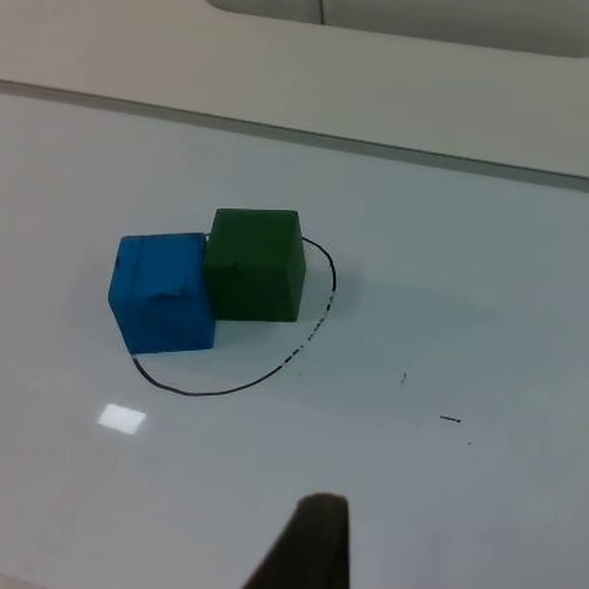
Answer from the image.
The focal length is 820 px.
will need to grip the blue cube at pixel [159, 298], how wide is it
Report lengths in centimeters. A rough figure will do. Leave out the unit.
5
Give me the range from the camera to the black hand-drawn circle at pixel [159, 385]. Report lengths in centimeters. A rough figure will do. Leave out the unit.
48
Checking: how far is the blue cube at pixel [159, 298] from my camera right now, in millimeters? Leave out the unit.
452
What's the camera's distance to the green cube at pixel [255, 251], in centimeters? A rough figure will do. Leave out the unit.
47
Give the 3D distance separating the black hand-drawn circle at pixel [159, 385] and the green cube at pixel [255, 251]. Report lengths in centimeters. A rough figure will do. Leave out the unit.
10
